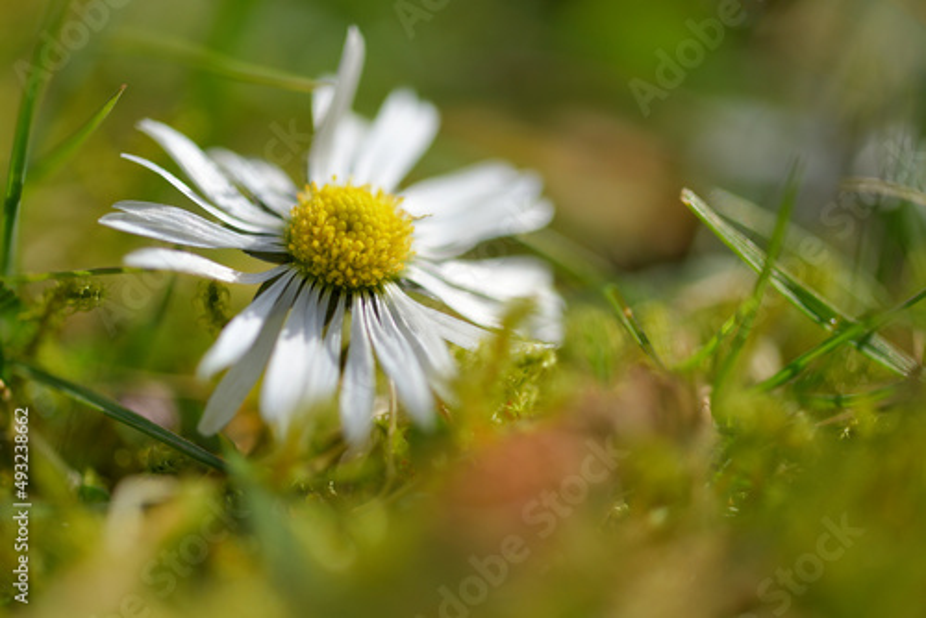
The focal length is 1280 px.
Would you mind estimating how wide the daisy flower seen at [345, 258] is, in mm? My estimate is 25 millimetres.
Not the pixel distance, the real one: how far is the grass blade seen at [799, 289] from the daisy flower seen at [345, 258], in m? It comes to 0.024 metres.
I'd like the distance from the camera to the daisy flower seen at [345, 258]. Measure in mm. 69 millimetres, roughly.
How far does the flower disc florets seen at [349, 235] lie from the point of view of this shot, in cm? It's about 7.1 centimetres away.
